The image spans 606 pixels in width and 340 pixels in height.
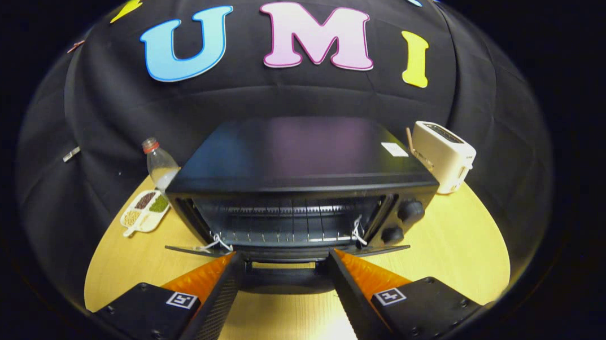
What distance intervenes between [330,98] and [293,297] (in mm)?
611

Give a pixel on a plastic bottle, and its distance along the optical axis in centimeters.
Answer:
(160, 164), 25.1 centimeters

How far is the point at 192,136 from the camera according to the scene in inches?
21.56

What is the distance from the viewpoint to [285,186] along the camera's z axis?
0.564ft

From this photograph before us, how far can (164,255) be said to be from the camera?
0.869 feet

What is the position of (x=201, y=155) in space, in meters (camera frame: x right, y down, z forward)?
(-0.133, -0.023, 0.218)

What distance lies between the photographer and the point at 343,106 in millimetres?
585

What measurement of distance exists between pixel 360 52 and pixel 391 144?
0.46 metres

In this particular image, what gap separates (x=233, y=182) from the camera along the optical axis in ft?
0.58

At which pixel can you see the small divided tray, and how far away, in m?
(145, 212), 0.339 m

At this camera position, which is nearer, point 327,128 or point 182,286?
point 182,286

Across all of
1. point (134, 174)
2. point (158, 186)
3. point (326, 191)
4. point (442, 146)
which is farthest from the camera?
point (134, 174)

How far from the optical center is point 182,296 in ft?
0.17

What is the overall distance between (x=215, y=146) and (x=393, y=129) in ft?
2.19

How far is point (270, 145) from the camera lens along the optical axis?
239mm

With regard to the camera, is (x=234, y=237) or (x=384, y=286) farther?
(x=234, y=237)

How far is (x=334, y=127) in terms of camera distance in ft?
0.96

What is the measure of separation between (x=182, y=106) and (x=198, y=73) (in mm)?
139

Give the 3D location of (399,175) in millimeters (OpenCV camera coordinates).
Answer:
(110, 6, 190)
